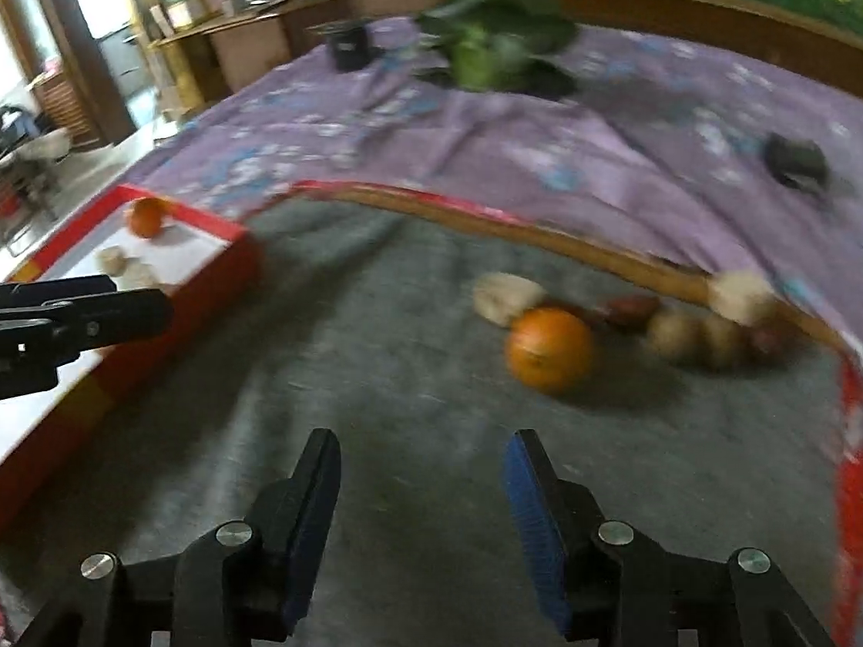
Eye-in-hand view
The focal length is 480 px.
Operator: Counting pixel rows from the top of the image, which of the orange at (550, 351) or the leafy green plant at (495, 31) has the higher row index?
(A) the orange
(B) the leafy green plant
Robot: A
Operator: Leaving out the nearer of the leafy green plant and the orange at (550, 351) to the camera, is the leafy green plant the one left?
(A) yes
(B) no
Robot: A
Operator: Would the orange at (550, 351) need a longer hook than the leafy green plant to pull it in to the camera?
(A) no
(B) yes
Robot: A
